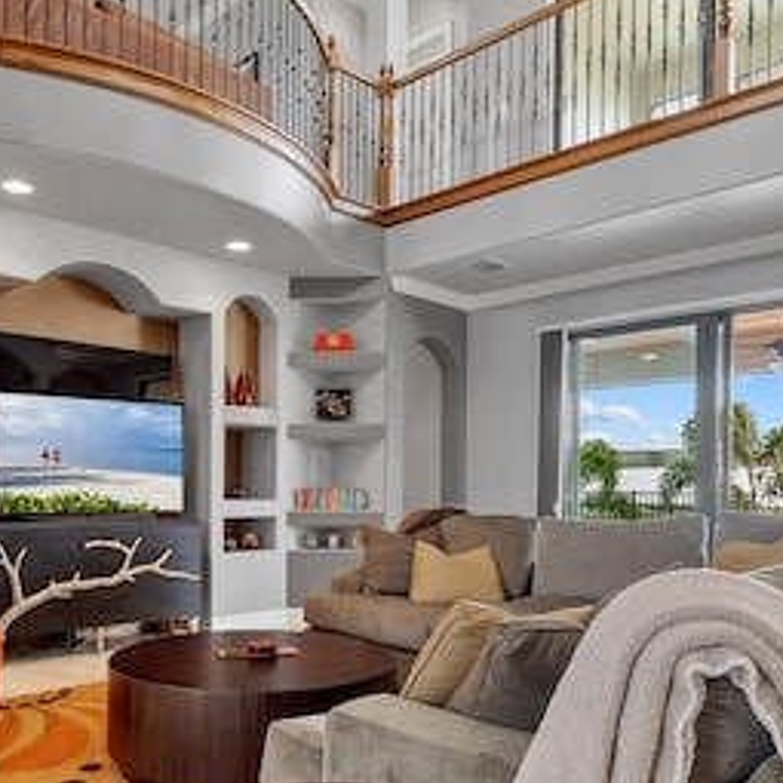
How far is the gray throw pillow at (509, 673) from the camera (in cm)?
154.9
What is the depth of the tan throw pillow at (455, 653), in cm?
181.1
